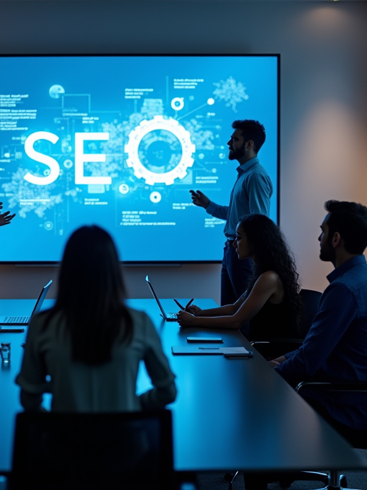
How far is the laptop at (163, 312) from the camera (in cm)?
378.7
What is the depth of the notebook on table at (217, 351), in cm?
294.9
